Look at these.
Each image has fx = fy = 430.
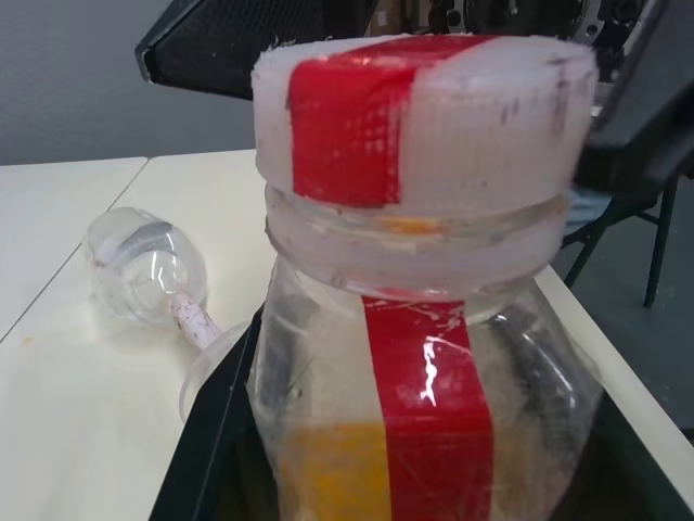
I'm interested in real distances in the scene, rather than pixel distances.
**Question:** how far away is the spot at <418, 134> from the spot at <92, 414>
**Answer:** Roughly 26.0 cm.

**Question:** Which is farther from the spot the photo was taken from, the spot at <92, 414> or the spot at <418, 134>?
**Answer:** The spot at <92, 414>.

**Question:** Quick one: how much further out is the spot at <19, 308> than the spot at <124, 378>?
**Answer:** Roughly 5.9 cm.

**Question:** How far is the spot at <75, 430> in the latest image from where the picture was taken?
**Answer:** Roughly 23.1 cm.

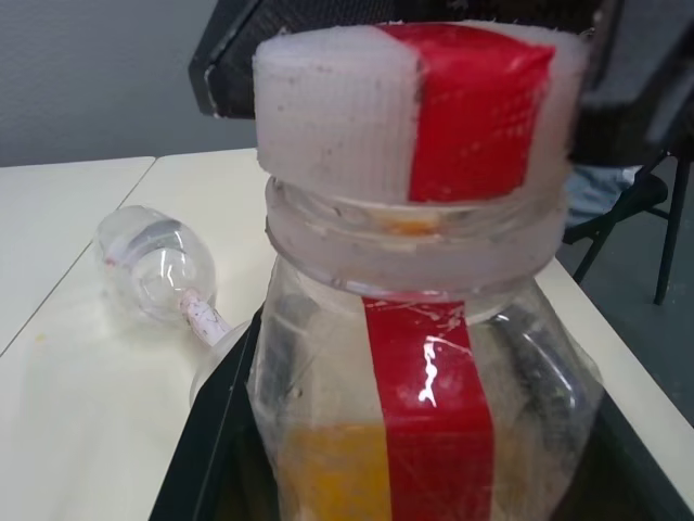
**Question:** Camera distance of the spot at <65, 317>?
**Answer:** Roughly 30.9 cm.

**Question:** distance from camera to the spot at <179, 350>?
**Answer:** Roughly 27.5 cm.

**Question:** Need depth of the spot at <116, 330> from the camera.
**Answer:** Roughly 29.5 cm.

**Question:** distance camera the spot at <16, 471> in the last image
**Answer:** Roughly 21.6 cm.

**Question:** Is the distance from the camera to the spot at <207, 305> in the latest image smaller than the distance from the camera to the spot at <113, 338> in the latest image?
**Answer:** Yes.

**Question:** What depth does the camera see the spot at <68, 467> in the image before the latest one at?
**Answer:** Roughly 21.4 cm.

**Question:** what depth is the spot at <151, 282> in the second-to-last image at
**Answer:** Roughly 27.5 cm.

